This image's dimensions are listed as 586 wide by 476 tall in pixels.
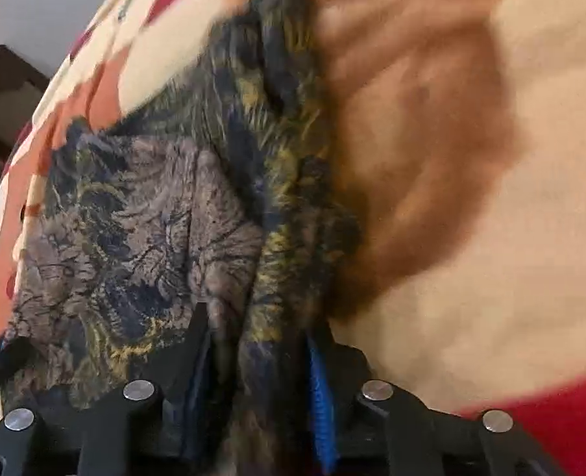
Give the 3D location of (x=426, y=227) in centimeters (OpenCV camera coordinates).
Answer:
(3.9, -0.3, 11.3)

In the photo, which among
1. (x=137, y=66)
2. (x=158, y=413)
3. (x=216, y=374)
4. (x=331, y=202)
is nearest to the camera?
(x=158, y=413)

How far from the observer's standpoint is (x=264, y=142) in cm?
12.8

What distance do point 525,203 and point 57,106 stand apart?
38.7cm

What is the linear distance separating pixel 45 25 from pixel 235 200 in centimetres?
171.2

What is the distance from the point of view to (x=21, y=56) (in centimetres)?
138.2

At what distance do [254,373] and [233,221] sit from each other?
0.056 metres

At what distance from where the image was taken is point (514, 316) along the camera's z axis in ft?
0.296

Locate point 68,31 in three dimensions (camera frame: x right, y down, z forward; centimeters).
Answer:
(-91.3, -84.0, 128.8)

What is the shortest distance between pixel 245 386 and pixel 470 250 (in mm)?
72

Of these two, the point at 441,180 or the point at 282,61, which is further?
the point at 282,61

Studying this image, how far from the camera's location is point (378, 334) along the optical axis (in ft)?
0.369

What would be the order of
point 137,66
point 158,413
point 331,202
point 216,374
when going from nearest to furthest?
point 158,413
point 216,374
point 331,202
point 137,66

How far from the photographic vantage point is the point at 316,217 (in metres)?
0.124

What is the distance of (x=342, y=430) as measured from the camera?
77 millimetres

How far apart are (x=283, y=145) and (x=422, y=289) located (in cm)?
6.2

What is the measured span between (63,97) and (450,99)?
14.11 inches

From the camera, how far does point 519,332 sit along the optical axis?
88 mm

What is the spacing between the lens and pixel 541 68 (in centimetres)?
9.4

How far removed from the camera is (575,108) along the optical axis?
0.087 meters

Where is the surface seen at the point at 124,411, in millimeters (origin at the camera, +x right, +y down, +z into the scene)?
(-35, 37, 73)

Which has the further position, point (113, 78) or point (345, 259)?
point (113, 78)

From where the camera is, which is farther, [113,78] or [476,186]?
[113,78]
